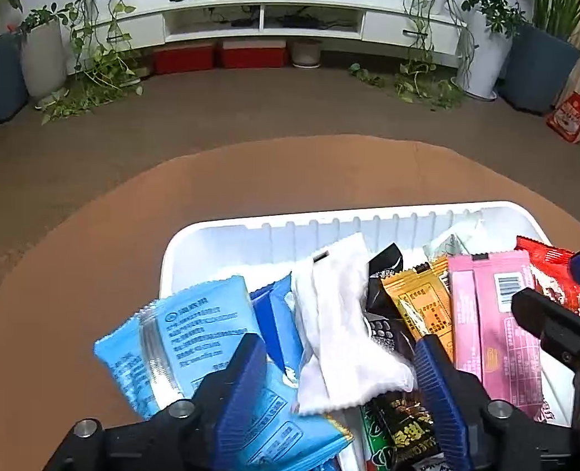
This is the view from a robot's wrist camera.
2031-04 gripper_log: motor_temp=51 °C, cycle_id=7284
Q1. depth from camera for the spot at x=345, y=338
A1. Approximately 13.9 cm.

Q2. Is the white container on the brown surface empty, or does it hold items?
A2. The white container holds many items.

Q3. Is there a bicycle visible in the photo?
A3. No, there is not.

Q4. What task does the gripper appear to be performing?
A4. Picking up or placing a white cloth item

Q5. Does the white bin at x=328, y=227 sit beyond the 40 cm mark from the camera? True or false?
A5. false

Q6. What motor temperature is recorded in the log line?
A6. 51 °C

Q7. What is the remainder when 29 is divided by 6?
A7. The remainder is 5.

